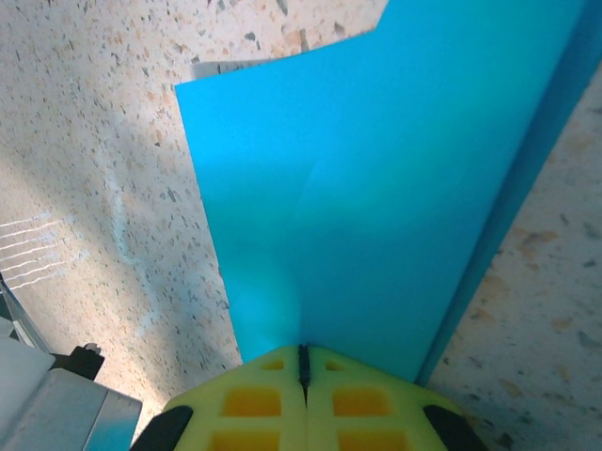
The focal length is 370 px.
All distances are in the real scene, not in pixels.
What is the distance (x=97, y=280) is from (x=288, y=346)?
0.159m

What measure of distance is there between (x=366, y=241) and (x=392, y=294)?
0.011 m

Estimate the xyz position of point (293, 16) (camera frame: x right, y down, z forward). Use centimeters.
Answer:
(-0.2, -3.9, 6.6)

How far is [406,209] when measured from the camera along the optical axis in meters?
0.062

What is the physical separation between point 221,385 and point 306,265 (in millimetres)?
30

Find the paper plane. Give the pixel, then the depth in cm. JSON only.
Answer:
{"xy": [376, 188], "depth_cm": 6.4}

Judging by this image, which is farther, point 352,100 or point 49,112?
point 49,112

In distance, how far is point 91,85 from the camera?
0.434 ft

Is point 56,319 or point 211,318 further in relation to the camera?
point 56,319

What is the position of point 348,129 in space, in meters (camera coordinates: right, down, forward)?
(0.008, -0.017, 0.064)

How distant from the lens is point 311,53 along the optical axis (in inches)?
2.54

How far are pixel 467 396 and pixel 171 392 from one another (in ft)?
0.501

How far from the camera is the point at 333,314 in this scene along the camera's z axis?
81mm

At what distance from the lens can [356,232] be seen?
0.070 metres

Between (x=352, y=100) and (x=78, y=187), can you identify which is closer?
(x=352, y=100)

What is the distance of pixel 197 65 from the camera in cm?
8.9

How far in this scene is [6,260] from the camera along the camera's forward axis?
0.451 m

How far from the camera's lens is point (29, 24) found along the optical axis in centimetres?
15.5
